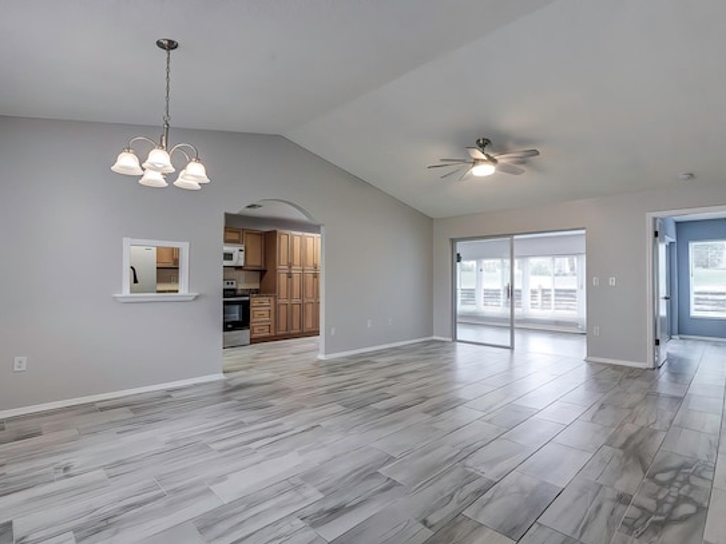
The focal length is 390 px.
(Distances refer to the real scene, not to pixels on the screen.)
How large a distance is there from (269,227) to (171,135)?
13.3 feet

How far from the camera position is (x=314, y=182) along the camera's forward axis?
5.96 metres

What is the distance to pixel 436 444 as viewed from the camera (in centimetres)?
295

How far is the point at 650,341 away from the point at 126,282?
666 cm

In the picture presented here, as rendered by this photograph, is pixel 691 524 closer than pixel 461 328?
Yes

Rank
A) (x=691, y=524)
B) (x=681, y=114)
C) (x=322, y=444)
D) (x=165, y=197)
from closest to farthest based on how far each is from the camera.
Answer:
1. (x=691, y=524)
2. (x=322, y=444)
3. (x=681, y=114)
4. (x=165, y=197)

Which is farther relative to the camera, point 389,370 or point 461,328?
point 461,328

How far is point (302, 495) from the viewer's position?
91.2 inches

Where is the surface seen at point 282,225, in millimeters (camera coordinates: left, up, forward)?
(1811, 1068, 8878)

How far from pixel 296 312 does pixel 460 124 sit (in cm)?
536

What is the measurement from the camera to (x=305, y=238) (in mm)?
8553

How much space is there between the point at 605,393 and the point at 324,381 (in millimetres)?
3182

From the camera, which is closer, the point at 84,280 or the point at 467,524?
the point at 467,524

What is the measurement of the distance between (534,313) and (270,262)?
6551 millimetres

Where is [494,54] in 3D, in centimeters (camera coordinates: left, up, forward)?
(-115, 191, 333)

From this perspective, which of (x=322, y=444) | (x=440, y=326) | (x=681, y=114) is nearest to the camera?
(x=322, y=444)

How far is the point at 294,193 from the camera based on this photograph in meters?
5.71

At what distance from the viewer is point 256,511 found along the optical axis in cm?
217

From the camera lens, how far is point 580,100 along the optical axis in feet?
12.0

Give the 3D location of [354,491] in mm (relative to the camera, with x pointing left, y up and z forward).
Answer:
(44, -1322, 2346)

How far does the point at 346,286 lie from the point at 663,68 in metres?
4.67

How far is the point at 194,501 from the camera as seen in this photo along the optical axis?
7.48ft

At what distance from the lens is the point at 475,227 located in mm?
7146
